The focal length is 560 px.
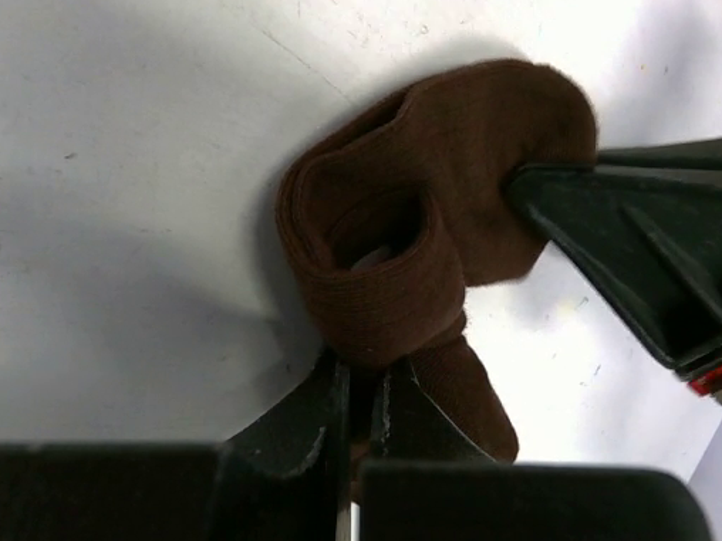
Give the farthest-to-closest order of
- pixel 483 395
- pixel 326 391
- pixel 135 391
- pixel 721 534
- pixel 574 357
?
pixel 721 534 → pixel 574 357 → pixel 483 395 → pixel 135 391 → pixel 326 391

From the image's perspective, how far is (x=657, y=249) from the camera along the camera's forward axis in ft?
0.536

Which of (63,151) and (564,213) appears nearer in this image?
(63,151)

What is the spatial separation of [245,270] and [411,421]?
0.067m

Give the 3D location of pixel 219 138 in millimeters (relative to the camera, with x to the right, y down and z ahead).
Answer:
(-30, -28, 122)

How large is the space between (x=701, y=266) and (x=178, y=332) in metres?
0.149

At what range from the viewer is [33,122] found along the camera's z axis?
0.330ft

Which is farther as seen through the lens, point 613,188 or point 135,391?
point 613,188

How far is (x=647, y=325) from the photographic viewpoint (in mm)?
176

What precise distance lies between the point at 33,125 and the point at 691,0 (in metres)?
0.251

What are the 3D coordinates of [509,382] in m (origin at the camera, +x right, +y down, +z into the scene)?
(0.068, 0.051, 0.250)

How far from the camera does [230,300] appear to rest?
0.458 ft

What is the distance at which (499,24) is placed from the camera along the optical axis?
0.163m

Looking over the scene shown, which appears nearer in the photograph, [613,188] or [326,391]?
[326,391]

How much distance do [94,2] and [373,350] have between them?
85mm

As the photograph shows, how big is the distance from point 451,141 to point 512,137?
0.024 metres

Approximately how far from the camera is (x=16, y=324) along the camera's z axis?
0.111 metres

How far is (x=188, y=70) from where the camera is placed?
0.113 metres

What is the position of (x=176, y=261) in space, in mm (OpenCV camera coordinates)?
(-41, -2, 127)

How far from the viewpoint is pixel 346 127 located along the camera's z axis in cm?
14.0

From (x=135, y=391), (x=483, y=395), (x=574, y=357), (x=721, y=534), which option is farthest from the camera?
(x=721, y=534)

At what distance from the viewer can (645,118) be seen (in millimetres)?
240
